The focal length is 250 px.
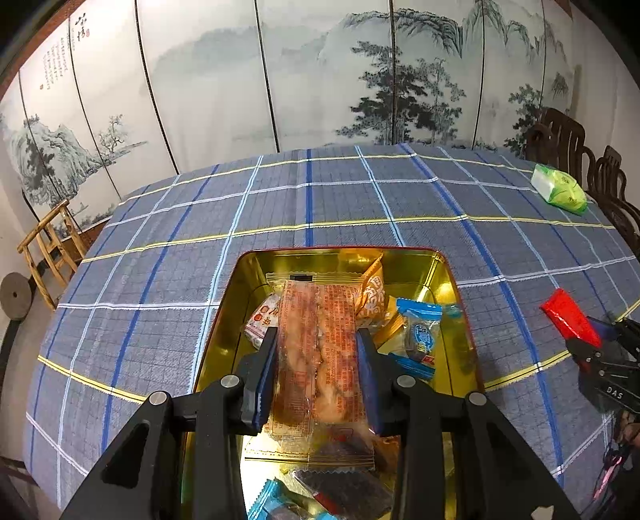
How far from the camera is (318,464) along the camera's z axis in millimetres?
85

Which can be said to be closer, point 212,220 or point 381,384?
point 381,384

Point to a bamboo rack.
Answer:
(51, 248)

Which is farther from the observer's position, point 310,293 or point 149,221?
point 149,221

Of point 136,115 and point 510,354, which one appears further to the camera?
point 136,115

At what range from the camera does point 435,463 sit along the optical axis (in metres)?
0.041

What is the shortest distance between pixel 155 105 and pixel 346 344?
1.181m

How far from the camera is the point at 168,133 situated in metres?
0.810

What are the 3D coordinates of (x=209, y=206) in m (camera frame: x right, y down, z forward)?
(-0.177, -0.107, 0.363)

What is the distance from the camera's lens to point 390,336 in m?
0.188

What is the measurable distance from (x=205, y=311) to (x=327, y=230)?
0.545 ft

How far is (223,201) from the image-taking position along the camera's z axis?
369 millimetres

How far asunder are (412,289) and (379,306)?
61mm

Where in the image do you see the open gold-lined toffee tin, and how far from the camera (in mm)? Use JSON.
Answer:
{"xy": [460, 320], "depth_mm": 151}

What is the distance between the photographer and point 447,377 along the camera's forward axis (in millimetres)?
161

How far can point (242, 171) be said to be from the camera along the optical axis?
0.445 metres

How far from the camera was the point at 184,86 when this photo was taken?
666 millimetres

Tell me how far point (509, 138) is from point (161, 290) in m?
1.610

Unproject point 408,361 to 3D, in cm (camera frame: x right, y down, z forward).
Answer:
(6.6, 6.5, 16.5)

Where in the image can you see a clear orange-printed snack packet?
(320, 347)

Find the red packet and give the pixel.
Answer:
(567, 315)
